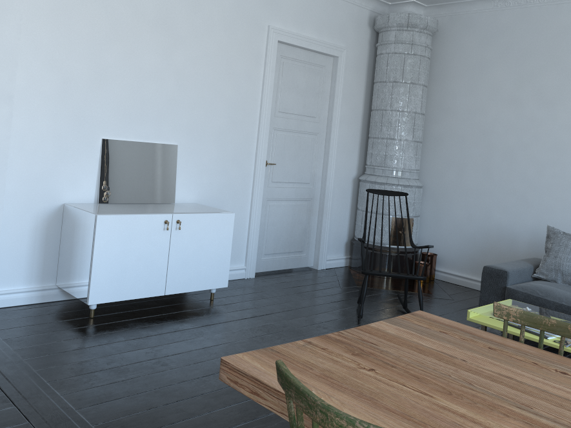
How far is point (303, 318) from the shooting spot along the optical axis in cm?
455

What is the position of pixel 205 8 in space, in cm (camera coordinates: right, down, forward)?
(-71, -181, 482)

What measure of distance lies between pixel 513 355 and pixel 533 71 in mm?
4523

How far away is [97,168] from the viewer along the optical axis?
173 inches

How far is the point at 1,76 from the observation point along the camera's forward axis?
361 centimetres

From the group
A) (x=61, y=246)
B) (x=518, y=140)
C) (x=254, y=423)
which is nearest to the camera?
(x=254, y=423)

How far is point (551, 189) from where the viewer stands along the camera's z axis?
5580 mm

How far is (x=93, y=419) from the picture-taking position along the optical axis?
2718 mm

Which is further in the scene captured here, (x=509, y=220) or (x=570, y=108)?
(x=509, y=220)

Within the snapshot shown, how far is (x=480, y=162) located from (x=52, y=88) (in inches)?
170

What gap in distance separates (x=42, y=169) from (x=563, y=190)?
15.3 feet

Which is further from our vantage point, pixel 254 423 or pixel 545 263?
pixel 545 263

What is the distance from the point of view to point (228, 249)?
15.5 ft

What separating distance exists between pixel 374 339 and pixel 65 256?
295 centimetres

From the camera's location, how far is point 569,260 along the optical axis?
4.84 meters

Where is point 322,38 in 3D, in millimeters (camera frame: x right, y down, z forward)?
(394, -1864, 5891)

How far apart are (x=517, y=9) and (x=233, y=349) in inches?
177

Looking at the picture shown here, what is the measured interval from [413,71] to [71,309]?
13.6 ft

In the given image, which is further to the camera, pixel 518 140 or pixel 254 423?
pixel 518 140

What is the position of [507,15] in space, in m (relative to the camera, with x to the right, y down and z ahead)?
(2.34, -2.08, 5.80)

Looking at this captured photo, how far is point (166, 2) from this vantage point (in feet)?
14.9

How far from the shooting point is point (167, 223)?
4.23 m

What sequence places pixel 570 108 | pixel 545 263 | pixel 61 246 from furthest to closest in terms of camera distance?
pixel 570 108 → pixel 545 263 → pixel 61 246
